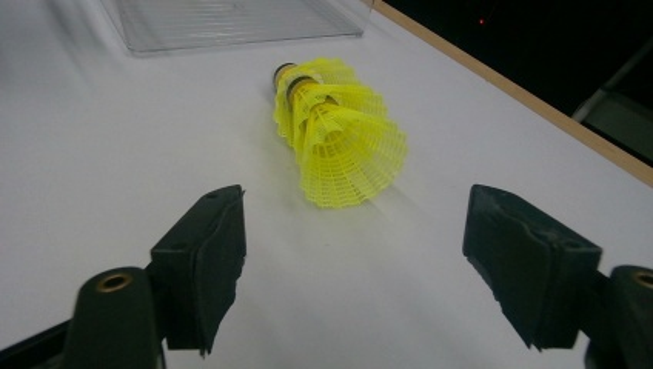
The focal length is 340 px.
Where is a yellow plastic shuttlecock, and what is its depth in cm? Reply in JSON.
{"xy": [347, 152], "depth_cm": 22.1}
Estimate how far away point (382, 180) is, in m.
0.215
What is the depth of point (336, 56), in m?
0.345
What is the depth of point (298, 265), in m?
0.175
